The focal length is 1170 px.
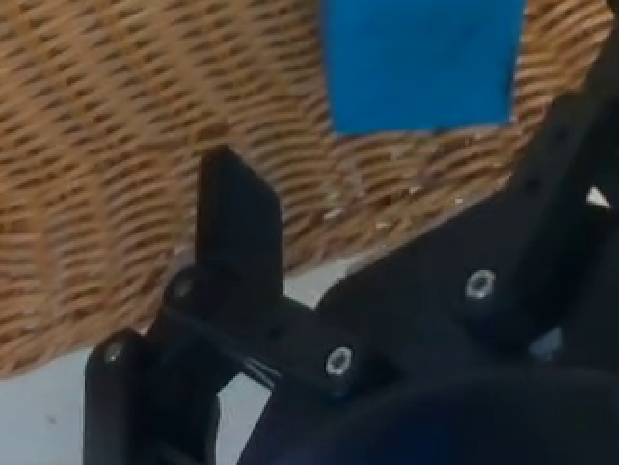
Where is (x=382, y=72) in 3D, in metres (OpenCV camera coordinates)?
(0.019, -0.042, 0.306)

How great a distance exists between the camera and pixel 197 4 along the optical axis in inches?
13.69

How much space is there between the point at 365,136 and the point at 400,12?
0.225ft

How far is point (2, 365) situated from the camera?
37.3 centimetres

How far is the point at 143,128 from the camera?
0.373m

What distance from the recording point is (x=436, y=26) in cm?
29.7

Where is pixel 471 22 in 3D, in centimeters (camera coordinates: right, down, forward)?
(4.1, -5.3, 29.7)

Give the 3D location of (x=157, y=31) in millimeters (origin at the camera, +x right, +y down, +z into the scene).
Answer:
(-46, -61, 352)

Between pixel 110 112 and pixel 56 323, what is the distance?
0.226 ft

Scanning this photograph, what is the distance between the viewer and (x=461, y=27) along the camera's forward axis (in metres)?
0.298

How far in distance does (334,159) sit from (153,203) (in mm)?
61

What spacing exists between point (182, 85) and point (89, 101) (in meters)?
0.030

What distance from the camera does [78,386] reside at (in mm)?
457

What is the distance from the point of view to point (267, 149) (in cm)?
36.8

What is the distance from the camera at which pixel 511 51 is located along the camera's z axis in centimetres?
30.3

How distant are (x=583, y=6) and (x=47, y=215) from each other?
0.599ft

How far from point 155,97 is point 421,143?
0.278 feet

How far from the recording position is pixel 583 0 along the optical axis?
0.356 m
